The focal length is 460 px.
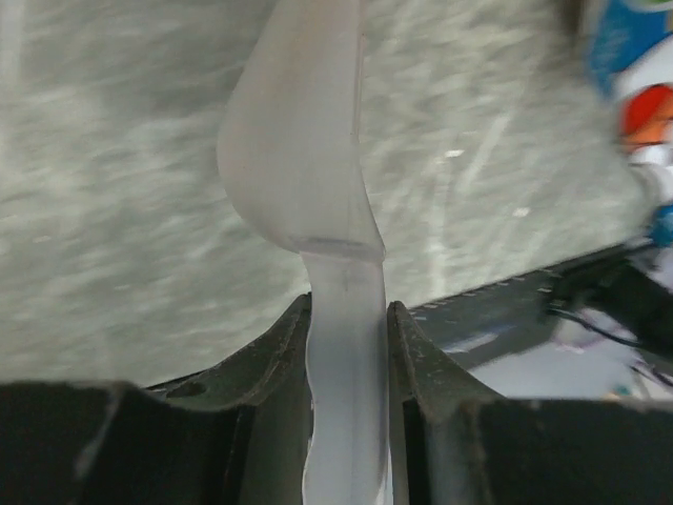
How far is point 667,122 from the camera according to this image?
176 millimetres

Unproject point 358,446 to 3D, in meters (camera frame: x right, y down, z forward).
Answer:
(0.006, 0.048, 0.112)

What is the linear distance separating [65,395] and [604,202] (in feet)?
1.569

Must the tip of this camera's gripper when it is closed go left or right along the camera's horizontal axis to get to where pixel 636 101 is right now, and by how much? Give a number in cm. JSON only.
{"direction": "right", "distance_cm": 12.1}

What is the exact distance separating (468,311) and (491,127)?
0.588ft

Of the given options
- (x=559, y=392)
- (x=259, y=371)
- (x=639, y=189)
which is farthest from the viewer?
(x=559, y=392)

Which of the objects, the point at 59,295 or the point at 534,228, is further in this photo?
the point at 534,228

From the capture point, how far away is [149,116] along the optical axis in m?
0.208

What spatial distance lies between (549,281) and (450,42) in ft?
0.962

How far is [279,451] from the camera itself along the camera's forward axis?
0.268ft

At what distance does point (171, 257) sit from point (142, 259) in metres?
0.014

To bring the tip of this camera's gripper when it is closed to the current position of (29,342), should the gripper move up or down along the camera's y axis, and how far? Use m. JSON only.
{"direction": "down", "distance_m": 0.028}

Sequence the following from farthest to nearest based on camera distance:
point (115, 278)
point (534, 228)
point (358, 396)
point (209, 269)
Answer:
point (534, 228), point (209, 269), point (115, 278), point (358, 396)

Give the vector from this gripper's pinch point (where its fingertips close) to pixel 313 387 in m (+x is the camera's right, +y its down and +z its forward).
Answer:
(-0.012, 0.015, -0.035)

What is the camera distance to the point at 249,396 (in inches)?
2.91

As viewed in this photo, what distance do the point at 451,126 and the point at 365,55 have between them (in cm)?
8.1

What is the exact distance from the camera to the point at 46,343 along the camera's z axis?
248mm

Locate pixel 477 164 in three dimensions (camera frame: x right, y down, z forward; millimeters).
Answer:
(100, -62, 314)

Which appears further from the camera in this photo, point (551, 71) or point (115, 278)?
point (551, 71)

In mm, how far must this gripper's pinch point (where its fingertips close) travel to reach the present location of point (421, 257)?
203

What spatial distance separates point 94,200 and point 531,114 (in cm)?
27.5

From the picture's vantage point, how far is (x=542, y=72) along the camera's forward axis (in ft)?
0.958

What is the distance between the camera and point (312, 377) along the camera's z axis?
0.374 ft

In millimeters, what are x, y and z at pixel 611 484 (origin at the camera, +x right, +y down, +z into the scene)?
(18, 15, 28)

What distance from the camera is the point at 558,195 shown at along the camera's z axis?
0.377 meters

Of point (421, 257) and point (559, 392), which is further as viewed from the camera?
point (559, 392)

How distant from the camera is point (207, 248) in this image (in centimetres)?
25.7
